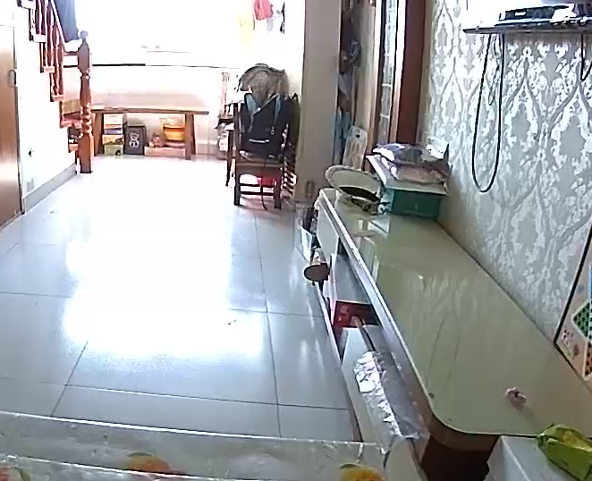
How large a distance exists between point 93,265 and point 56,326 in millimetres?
584

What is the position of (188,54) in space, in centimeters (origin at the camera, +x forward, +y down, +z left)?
(439.2, -158.2, 81.3)

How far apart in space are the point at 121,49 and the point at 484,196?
12.046ft

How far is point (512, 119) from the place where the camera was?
1.451 metres

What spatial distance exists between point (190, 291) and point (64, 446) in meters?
1.576

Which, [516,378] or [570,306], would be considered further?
[570,306]

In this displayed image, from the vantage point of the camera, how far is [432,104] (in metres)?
2.085

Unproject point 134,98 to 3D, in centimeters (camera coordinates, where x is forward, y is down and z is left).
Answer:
(475.1, -132.1, 138.7)

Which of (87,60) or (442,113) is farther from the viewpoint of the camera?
(87,60)

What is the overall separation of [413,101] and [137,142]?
3327mm

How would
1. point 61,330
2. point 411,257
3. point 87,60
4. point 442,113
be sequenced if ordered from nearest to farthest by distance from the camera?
1. point 411,257
2. point 61,330
3. point 442,113
4. point 87,60

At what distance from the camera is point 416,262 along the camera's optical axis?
150.3 cm

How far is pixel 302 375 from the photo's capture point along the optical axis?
1.638 m

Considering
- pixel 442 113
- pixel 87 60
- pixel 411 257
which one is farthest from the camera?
pixel 87 60

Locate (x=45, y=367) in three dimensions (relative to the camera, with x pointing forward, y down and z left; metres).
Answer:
(1.454, 0.362, 0.727)

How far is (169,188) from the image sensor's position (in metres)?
3.736

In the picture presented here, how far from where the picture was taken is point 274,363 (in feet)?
5.503

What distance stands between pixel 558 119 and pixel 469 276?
0.496 m

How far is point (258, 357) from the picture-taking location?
1.703 meters

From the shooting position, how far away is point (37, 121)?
307.5 cm

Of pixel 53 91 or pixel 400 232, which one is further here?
pixel 53 91

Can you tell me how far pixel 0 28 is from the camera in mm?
2408

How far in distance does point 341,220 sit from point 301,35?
6.052ft
